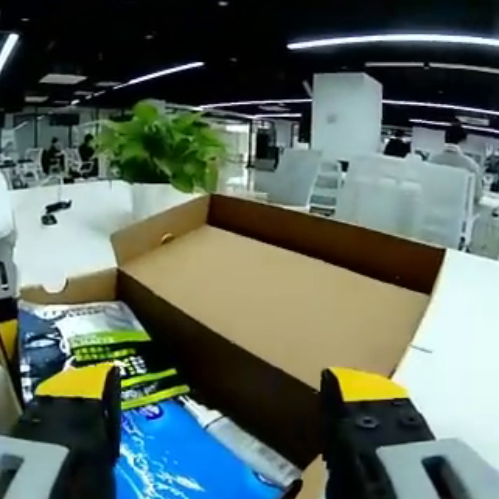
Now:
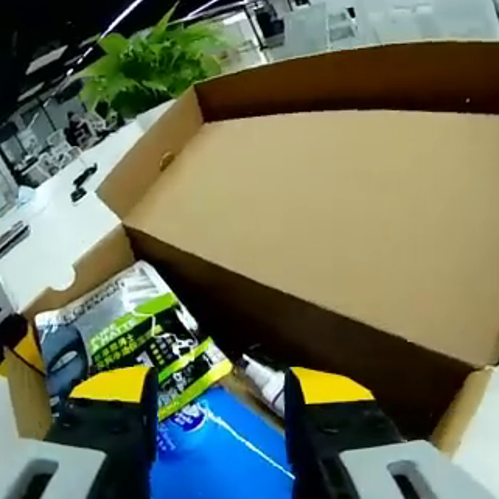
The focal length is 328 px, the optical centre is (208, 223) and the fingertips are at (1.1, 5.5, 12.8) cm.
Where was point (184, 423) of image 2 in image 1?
[146, 415]
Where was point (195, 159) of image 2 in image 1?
[191, 247]
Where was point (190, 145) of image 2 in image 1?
[190, 235]
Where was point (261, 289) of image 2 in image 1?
[226, 345]
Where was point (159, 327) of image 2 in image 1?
[133, 350]
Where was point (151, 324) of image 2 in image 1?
[126, 346]
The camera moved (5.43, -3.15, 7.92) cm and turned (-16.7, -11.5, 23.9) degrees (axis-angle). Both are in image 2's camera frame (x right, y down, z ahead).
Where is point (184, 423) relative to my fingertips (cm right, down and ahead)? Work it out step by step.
In image 1: (146, 415)
Lens distortion: noticeable, but triangulation still works here
Without the rotation = (146, 415) rotated by (16.7, 11.5, -23.9) degrees = (270, 300)
Disparity in y = 300 − 423 = -123 px
Pixels from centre = 300 − 223 = 77 px
Depth = (focal length × move down − pixels from centre × move ahead) ÷ disparity = (328 × (-3.15) − 77 × 7.92) ÷ (-123) = (-1033.2 − 609.84) ÷ (-123) = -1643.04 ÷ (-123) = 13.4 cm
Right of the camera ≈ -1.2 cm
Down from the camera ≈ 9.5 cm
Offset = (right, down, depth) − fingertips = (-1.2, 9.5, 13.4) − (1.1, 5.5, 12.8) = (-2.3, 4.0, 0.6) cm
Is that point where the fingertips would close? no
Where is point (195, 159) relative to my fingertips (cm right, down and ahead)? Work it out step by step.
In image 1: (191, 247)
Lens distortion: small
Without the rotation = (191, 247) rotated by (16.7, 11.5, -23.9) degrees = (247, 143)
Disparity in x = 247 − 195 = 52 px
Pixels from centre = 247 − 208 = 39 px
Depth = (focal length × move right − pixels from centre × move ahead) ÷ disparity = (328 × 5.43 − 39 × 7.92) ÷ 52 = (1781.04 − 308.88) ÷ 52 = 1472.16 ÷ 52 = 28.3 cm
Right of the camera ≈ -1.2 cm
Down from the camera ≈ -5.7 cm
Offset = (right, down, depth) − fingertips = (-1.2, -5.7, 28.3) − (1.1, 5.5, 12.8) = (-2.3, -11.2, 15.5) cm
Is that point where the fingertips would close? no
